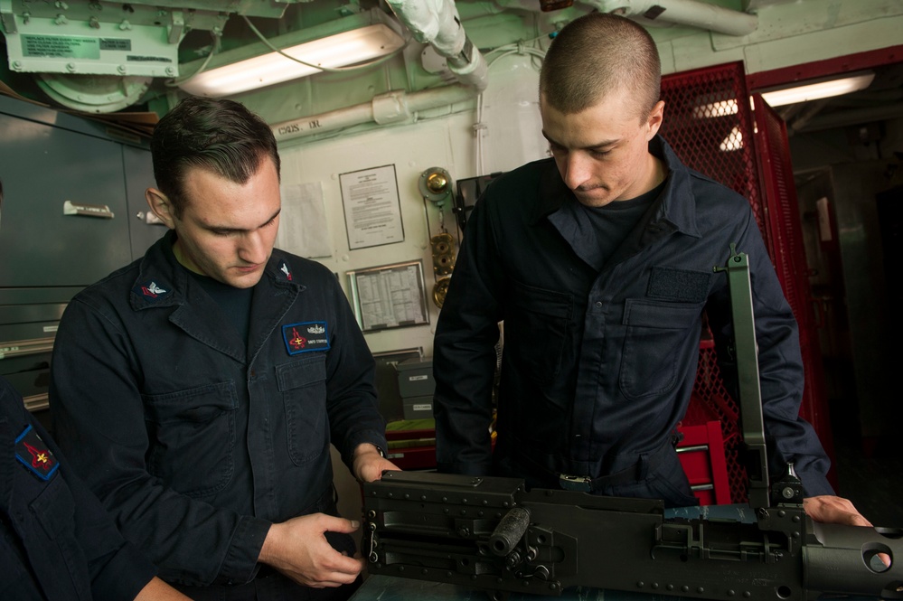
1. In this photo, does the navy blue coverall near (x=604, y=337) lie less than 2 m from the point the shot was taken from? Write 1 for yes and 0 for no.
1
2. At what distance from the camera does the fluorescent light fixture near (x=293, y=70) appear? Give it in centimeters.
237.4 cm
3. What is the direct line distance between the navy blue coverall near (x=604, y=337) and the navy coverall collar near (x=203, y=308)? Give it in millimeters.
655 mm
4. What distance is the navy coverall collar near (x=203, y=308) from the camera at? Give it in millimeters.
1317 mm
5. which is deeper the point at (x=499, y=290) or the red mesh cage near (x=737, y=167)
the red mesh cage near (x=737, y=167)
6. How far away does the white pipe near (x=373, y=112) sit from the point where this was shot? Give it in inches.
96.5 in
